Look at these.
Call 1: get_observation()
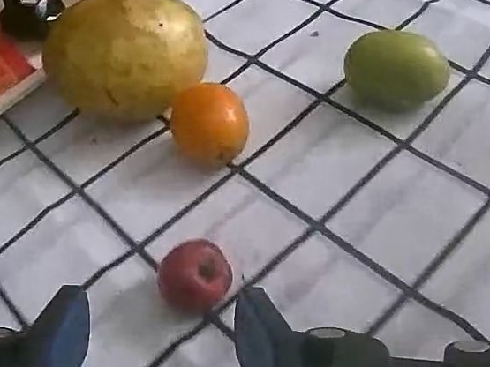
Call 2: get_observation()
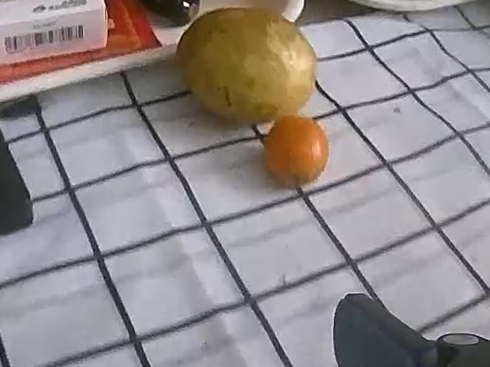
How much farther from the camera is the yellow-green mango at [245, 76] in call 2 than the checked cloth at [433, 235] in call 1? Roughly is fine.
9 cm
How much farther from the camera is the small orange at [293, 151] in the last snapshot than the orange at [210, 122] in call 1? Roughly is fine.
4 cm
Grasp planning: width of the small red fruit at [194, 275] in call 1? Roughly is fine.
approx. 2 cm
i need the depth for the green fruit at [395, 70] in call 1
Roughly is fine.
approx. 23 cm
